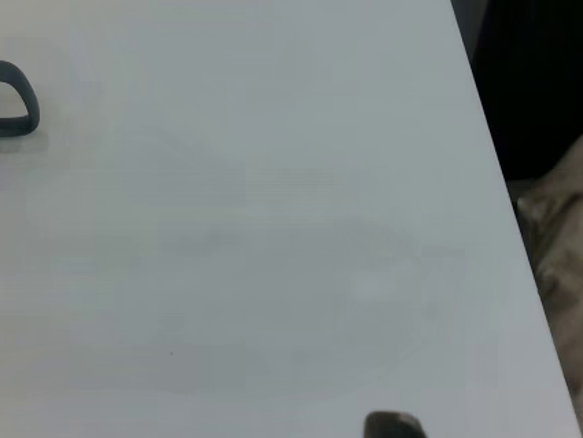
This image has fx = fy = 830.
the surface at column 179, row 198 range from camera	22.0 inches
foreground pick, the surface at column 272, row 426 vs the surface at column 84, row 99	the surface at column 272, row 426
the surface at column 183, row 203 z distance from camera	22.0 inches
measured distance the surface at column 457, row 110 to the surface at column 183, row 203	8.8 inches
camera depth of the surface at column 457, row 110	25.1 inches
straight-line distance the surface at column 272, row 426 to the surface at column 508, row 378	5.9 inches
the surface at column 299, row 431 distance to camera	19.0 inches
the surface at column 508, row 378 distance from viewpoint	20.6 inches
